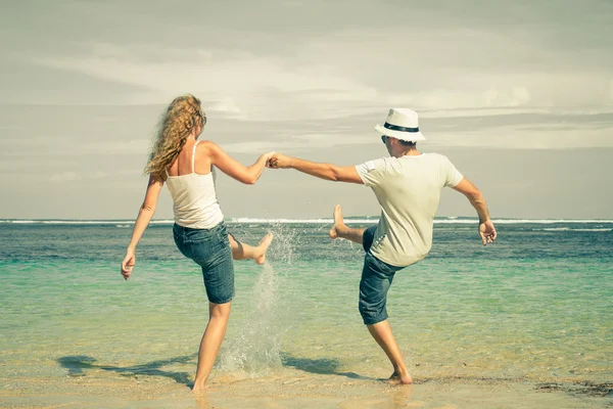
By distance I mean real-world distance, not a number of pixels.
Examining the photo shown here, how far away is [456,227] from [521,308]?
50732 millimetres

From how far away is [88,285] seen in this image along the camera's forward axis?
13.6 m

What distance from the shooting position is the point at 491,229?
5.59 metres

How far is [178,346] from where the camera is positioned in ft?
24.3

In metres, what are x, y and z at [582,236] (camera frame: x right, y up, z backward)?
(16.50, -1.92, -38.31)

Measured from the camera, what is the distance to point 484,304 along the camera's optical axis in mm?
10336

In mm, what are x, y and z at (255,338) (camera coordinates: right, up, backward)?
(-536, -1424, -6801)

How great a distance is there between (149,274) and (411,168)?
1196 cm

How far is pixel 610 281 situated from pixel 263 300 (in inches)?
370

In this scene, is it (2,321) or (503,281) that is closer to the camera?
(2,321)

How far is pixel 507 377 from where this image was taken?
5.75 m

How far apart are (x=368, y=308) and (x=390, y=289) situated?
23.1 feet

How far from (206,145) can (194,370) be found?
250 centimetres

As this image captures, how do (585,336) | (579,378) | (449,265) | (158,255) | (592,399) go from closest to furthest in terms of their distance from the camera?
(592,399) < (579,378) < (585,336) < (449,265) < (158,255)

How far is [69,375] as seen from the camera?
5965mm

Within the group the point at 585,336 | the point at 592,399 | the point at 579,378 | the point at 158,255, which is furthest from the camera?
the point at 158,255

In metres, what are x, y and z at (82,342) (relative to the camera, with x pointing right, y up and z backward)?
(-2.68, -1.64, -7.66)

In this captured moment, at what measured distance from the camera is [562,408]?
4504 mm

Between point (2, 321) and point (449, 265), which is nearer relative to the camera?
point (2, 321)

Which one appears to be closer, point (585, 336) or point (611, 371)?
point (611, 371)

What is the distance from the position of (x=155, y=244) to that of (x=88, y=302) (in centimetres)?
1979

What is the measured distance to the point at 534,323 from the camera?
8562 mm

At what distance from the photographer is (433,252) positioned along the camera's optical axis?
23594 mm
